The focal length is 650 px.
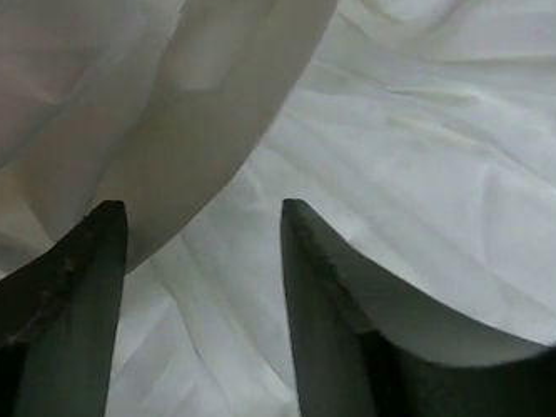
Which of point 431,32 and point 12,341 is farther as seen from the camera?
point 431,32

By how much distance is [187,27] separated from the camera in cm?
15.4

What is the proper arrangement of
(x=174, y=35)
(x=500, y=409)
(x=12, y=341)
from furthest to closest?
1. (x=174, y=35)
2. (x=12, y=341)
3. (x=500, y=409)

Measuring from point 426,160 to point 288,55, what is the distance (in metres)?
0.05

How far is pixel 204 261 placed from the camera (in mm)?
174

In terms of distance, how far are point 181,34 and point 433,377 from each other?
12.2 cm

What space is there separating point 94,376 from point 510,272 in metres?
0.13

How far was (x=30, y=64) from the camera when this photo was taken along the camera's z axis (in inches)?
5.88

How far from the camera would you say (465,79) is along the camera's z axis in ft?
0.54

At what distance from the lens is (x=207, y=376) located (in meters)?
0.18

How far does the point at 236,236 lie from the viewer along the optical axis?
17.3 cm

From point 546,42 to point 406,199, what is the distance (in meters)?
0.05

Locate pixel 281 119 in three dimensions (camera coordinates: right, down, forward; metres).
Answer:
(0.001, -0.022, 0.160)

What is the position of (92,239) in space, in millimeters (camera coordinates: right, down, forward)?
(-33, 6, 112)

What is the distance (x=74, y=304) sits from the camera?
3.49 inches

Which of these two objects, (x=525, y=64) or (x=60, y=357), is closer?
(x=60, y=357)

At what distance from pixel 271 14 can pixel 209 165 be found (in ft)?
0.14

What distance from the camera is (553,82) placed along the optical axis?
0.551 ft

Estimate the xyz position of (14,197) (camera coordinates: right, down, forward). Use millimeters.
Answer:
(-68, -3, 161)

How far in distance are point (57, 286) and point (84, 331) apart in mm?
10

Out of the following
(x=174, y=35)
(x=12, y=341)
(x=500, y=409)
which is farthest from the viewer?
(x=174, y=35)

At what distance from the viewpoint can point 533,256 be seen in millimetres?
190
